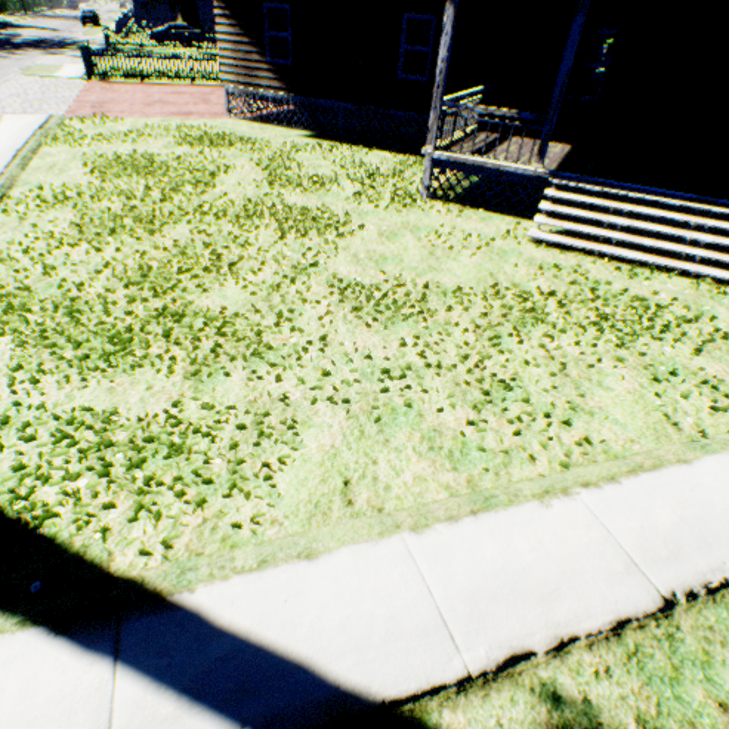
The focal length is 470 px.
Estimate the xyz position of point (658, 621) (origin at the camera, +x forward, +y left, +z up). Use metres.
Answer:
(3.46, -2.21, -1.94)

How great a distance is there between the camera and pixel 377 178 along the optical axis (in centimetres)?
1339

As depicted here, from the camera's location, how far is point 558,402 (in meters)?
5.76

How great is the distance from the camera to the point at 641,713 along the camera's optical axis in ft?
9.63

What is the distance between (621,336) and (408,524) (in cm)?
490

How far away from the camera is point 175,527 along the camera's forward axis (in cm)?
391

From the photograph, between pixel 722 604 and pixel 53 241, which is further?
pixel 53 241

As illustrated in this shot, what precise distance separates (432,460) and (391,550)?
1.25 metres

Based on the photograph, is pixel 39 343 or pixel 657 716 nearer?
pixel 657 716

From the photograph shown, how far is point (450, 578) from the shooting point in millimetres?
3618

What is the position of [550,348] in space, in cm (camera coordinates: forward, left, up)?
(680, -262, 20)

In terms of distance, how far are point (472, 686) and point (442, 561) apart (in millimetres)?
932

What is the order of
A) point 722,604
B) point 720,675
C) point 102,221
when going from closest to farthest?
point 720,675 → point 722,604 → point 102,221

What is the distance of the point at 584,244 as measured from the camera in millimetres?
9841

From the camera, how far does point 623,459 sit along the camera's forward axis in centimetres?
497

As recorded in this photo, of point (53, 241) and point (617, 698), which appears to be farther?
point (53, 241)

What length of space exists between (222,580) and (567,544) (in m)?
2.86

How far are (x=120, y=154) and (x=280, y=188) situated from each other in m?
5.28

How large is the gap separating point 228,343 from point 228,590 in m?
3.57

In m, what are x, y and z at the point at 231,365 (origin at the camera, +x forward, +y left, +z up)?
(5.88, 1.67, -0.04)

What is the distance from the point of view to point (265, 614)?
10.7 feet

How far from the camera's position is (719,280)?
9.14 meters

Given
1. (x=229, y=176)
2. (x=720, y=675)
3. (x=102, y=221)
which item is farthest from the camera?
(x=229, y=176)
